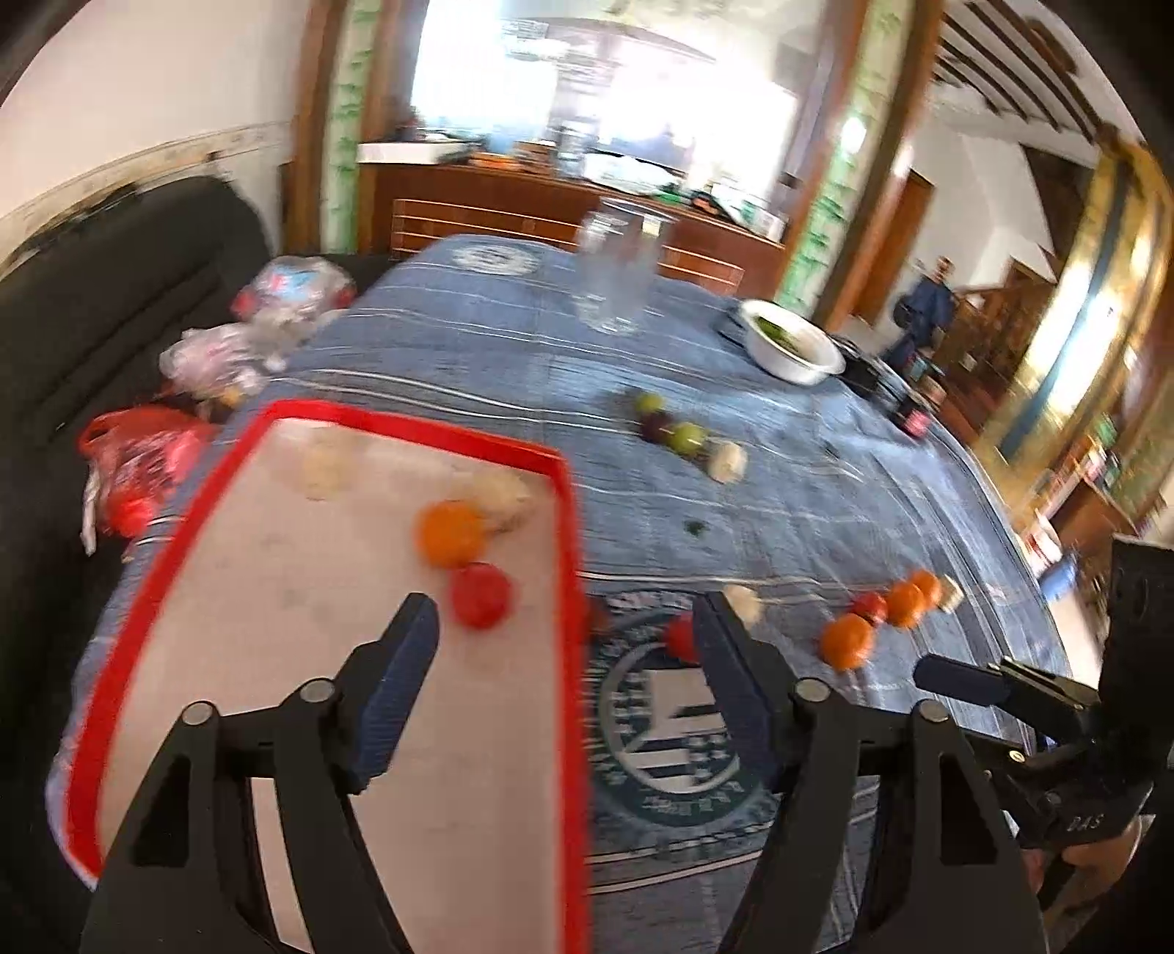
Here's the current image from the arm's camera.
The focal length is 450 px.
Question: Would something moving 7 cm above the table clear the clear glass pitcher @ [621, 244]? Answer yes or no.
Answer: no

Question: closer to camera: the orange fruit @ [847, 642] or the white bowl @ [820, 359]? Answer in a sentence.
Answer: The nearer to the camera, of the orange fruit @ [847, 642] and the white bowl @ [820, 359], is the orange fruit.

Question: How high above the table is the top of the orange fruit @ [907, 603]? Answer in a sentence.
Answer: Measured up from the table, the highest point of the orange fruit @ [907, 603] is at 2.9 cm.

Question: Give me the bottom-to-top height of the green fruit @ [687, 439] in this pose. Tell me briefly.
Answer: The green fruit @ [687, 439] stands 1.7 cm high.

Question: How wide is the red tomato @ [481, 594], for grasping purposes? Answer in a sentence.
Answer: The width across the red tomato @ [481, 594] works out to 2.8 cm.

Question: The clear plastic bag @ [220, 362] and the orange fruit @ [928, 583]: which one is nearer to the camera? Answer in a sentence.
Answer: Between the clear plastic bag @ [220, 362] and the orange fruit @ [928, 583], the one more in the foreground is the orange fruit.

